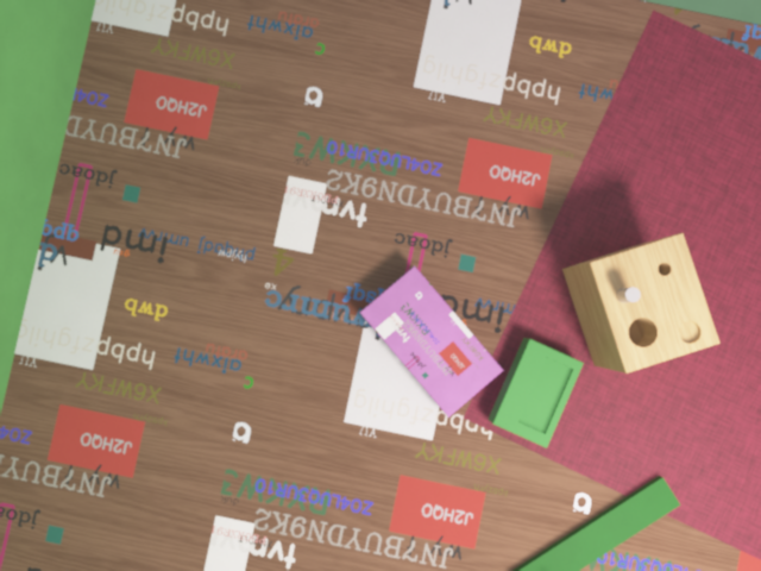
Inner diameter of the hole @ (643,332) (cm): 2.4 cm
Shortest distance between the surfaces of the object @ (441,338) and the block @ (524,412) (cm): 1.0 cm
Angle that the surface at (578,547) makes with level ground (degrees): 0 degrees
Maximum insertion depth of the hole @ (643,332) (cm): 2.8 cm
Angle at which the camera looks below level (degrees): 87 degrees
